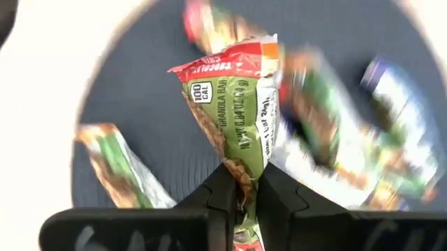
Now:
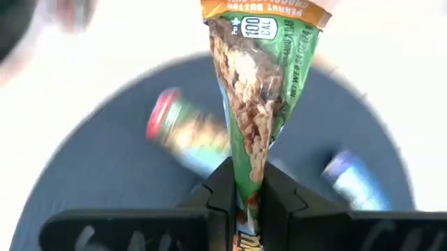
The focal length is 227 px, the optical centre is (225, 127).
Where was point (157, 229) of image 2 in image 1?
on the gripper
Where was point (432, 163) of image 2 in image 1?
out of view
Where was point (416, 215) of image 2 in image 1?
on the gripper
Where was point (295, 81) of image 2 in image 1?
moved
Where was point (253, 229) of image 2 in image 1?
moved
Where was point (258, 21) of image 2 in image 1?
moved
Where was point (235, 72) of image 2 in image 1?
moved
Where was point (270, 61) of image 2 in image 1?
moved
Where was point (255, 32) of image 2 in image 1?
moved
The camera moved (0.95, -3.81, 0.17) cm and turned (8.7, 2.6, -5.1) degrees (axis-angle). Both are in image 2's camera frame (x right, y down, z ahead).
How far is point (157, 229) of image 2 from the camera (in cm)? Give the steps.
Match in image 1: it moves with the camera, so can't triangulate
Depth by eye ≈ 3.5 cm
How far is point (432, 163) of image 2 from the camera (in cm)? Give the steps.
Match in image 1: out of view, so can't triangulate
Depth by eye ≈ 27.2 cm
